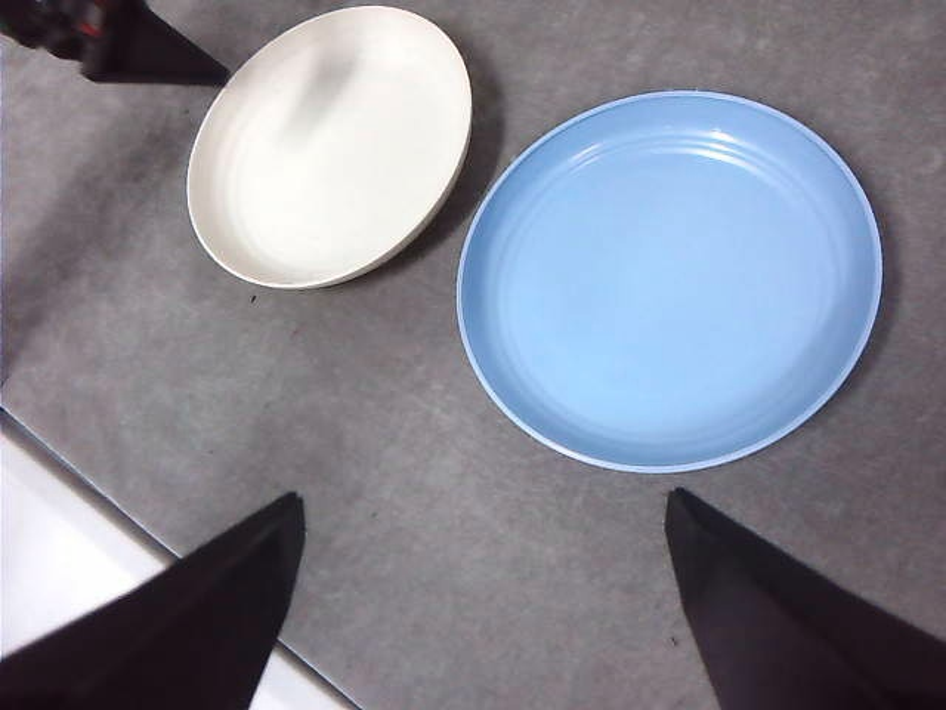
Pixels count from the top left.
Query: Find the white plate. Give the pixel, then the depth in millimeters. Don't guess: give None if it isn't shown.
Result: (333,141), 444 mm
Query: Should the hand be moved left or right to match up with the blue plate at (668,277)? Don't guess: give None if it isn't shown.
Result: right
